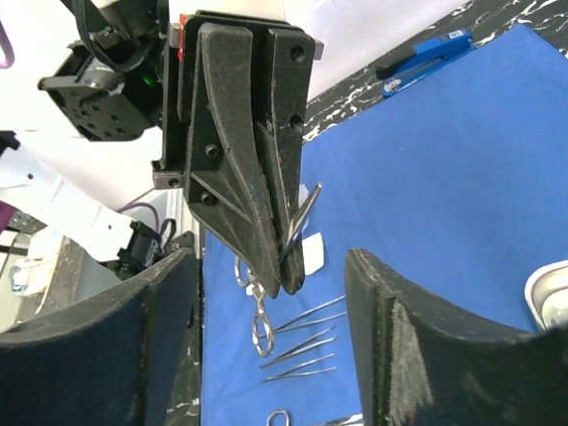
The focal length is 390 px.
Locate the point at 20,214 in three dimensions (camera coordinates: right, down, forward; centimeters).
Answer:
(-68.8, 0.5, 102.1)

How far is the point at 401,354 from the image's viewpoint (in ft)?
0.248

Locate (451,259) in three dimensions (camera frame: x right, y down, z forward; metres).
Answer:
(0.187, 0.052, 0.433)

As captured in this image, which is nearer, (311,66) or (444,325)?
(444,325)

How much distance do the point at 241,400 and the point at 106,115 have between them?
14.58 inches

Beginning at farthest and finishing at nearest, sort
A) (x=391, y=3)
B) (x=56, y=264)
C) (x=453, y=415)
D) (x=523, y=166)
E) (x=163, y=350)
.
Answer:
1. (x=56, y=264)
2. (x=391, y=3)
3. (x=523, y=166)
4. (x=163, y=350)
5. (x=453, y=415)

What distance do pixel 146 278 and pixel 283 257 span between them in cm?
8.1

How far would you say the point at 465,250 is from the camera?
43.0 centimetres

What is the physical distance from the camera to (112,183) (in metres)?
0.903

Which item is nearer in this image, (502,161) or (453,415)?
(453,415)

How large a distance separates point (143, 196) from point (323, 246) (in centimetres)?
55.8

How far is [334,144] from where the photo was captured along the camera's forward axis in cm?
64.3

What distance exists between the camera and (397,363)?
3.08 inches

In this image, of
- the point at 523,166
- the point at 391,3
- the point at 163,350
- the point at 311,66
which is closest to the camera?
the point at 163,350

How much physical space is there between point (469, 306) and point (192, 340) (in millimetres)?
397

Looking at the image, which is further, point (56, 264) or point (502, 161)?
point (56, 264)

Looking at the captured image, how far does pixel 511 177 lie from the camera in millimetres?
445

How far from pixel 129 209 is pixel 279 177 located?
834 mm

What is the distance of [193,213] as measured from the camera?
21.4 cm

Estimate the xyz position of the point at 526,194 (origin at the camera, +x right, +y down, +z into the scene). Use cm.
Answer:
(27.0, -2.1, 42.5)

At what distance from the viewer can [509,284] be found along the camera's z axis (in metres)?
0.387

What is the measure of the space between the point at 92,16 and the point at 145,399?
22.8cm

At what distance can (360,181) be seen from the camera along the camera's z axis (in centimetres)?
56.6
